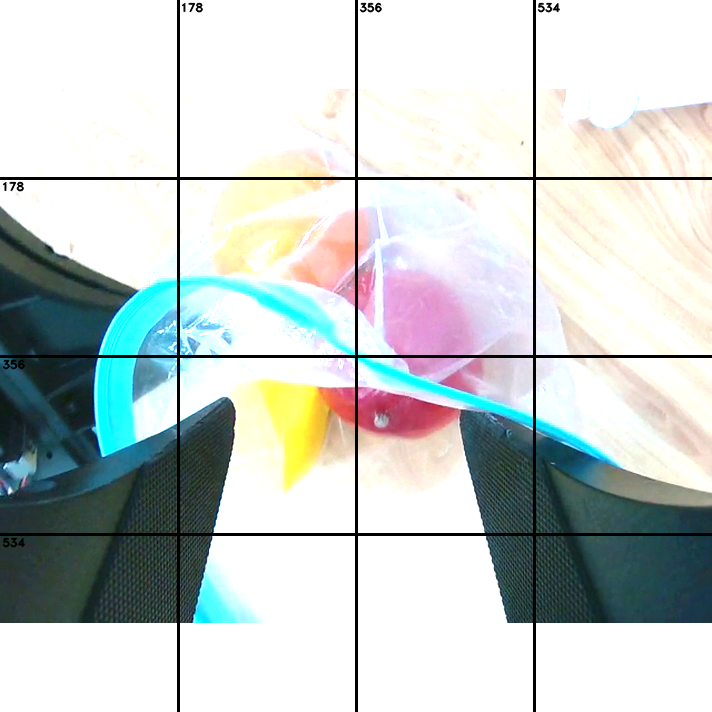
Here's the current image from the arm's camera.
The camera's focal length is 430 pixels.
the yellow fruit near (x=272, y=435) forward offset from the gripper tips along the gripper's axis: 1.9cm
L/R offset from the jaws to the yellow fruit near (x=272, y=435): 3.5cm to the left
